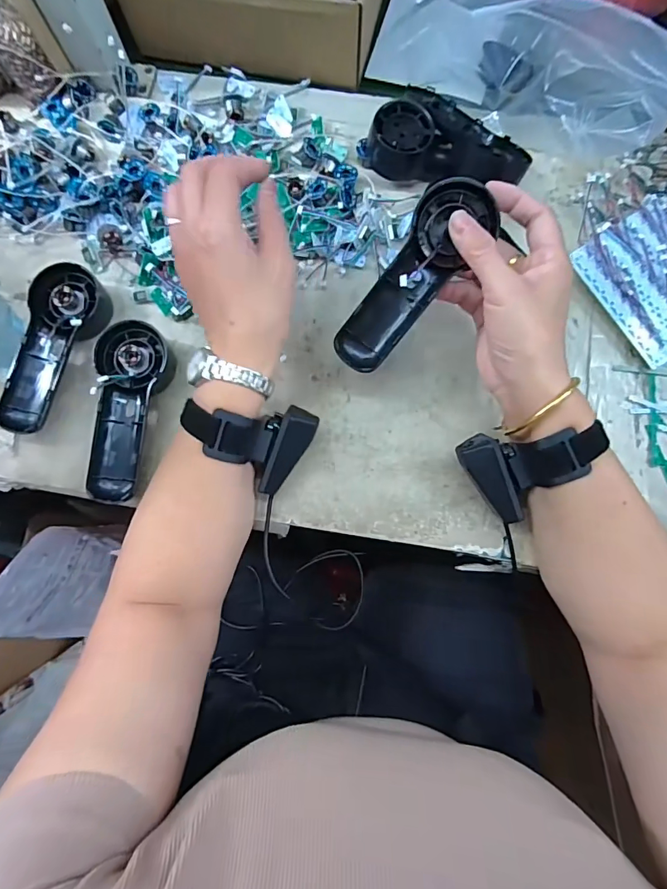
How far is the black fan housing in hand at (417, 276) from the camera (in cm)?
33.3
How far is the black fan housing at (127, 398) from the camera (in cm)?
37.4
